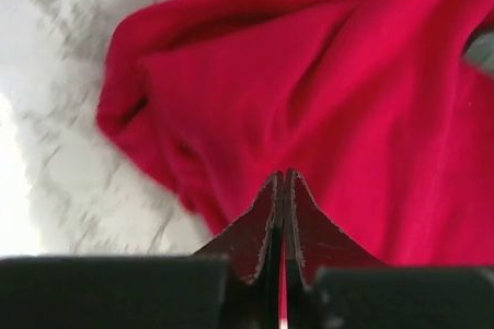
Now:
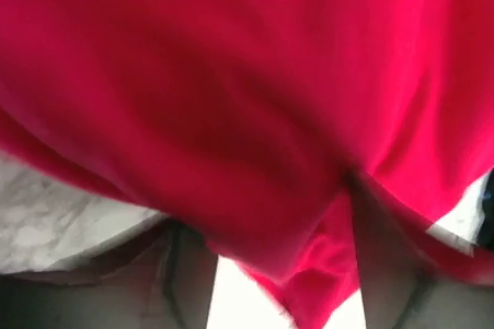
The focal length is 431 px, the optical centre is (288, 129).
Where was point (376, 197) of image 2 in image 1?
on the gripper
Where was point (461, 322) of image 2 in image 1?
on the gripper
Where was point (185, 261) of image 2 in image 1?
on the gripper
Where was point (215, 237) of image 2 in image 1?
on the gripper
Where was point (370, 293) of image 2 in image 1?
on the gripper
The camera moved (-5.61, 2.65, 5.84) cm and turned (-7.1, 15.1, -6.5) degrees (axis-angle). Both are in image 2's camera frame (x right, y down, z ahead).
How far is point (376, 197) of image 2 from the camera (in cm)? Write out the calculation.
Same point in image 1: it moves with the camera, so can't triangulate
Depth by eye ~ 11.5 cm
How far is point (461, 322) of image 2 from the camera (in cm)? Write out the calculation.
Same point in image 1: it moves with the camera, so can't triangulate
Depth by eye ~ 4.9 cm
